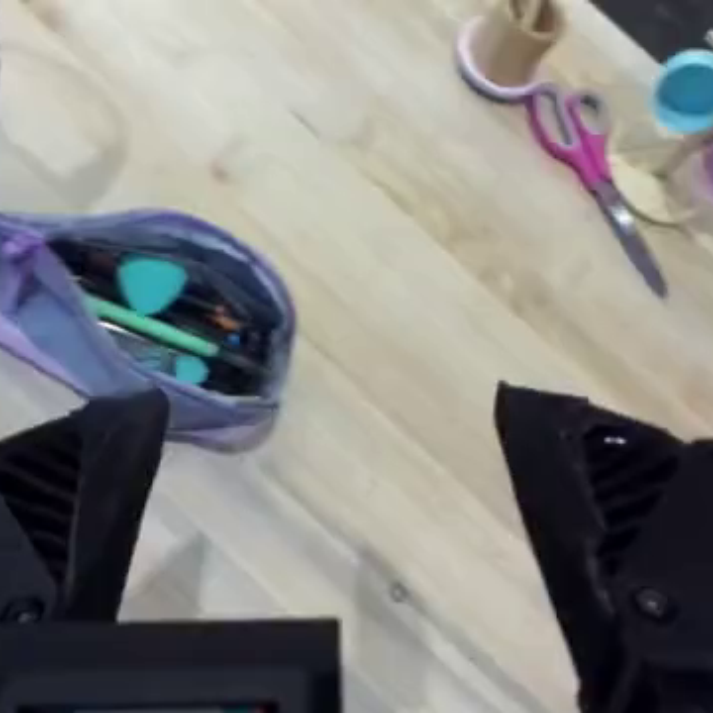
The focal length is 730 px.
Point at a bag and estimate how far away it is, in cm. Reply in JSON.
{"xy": [22, 298], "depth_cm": 43.3}
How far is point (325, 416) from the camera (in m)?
0.511
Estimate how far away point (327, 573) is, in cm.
48.0
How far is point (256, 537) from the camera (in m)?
0.476
